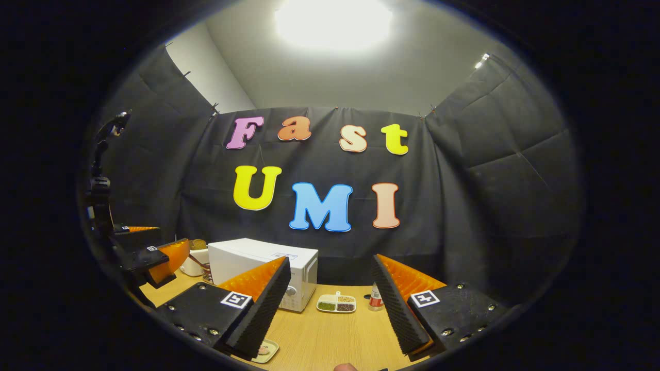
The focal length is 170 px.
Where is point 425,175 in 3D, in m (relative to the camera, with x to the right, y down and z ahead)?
(0.581, -0.091, 0.899)

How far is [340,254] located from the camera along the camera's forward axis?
33.10 inches

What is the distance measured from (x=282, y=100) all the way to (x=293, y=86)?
422 mm

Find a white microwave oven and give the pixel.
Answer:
(237,258)

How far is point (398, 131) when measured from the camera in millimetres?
1046

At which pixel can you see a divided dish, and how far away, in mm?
[335,303], 487 mm

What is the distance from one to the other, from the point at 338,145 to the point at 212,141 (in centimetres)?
104.4

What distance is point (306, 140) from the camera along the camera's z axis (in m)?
1.048

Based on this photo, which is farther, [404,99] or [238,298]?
[404,99]

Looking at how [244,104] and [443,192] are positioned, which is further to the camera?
[244,104]

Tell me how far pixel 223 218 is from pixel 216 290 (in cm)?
105.7

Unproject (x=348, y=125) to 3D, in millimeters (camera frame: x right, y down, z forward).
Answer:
(121, -498, 1073)

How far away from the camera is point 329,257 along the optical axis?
83.9cm

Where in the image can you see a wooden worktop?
(330,335)

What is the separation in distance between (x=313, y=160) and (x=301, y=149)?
0.126 m

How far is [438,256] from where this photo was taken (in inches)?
28.33

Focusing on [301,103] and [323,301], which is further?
[301,103]

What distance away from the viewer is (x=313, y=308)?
1.502 feet

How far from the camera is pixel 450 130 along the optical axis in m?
0.764

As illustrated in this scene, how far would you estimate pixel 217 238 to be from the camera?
0.858m
